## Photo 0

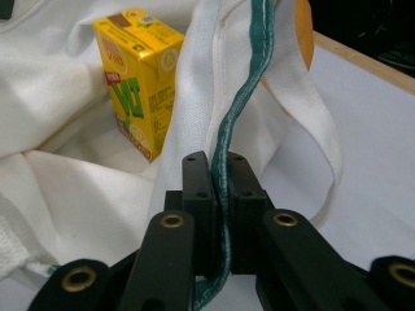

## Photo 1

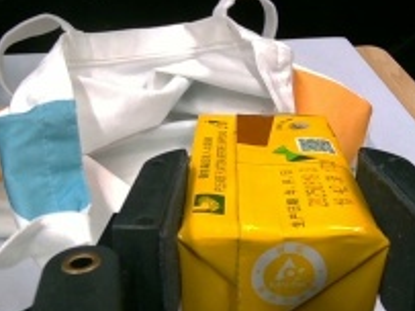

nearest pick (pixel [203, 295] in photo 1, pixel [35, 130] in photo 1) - pixel [203, 295] in photo 1
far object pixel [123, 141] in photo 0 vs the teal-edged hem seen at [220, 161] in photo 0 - pixel [123, 141] in photo 0
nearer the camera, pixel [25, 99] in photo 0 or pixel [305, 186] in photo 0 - pixel [25, 99] in photo 0
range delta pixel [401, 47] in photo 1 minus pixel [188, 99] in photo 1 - 41 in
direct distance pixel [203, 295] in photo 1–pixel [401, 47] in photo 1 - 64 in
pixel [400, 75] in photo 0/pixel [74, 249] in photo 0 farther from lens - pixel [400, 75] in photo 0
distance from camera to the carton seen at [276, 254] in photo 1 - 3 in
